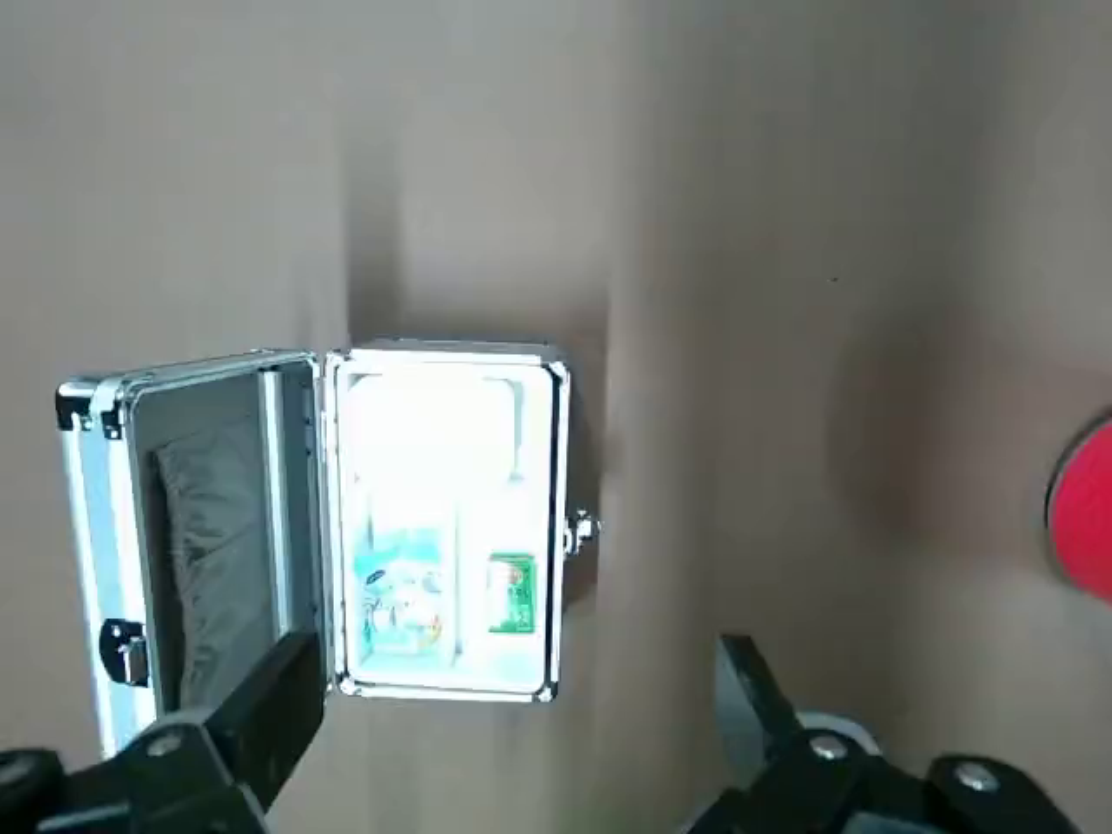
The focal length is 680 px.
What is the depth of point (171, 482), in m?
0.351
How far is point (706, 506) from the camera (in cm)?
58.2
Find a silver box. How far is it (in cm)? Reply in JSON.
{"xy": [365, 496], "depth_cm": 49.0}
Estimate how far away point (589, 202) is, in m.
0.535
